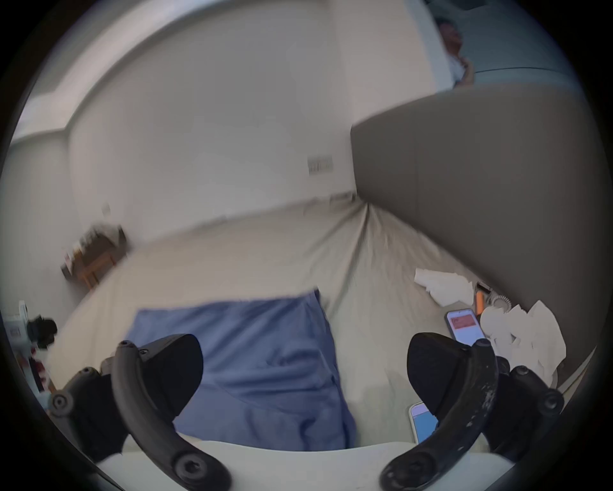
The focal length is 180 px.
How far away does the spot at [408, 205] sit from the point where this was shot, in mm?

Estimated at 653 millimeters.

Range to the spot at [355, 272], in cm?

The depth is 49.9 centimeters.

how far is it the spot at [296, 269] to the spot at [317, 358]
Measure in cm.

It's about 31.0 centimeters.

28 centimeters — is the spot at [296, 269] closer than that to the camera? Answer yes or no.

No.

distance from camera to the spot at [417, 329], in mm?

About 295 millimeters.

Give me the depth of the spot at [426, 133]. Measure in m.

0.416 meters or so.

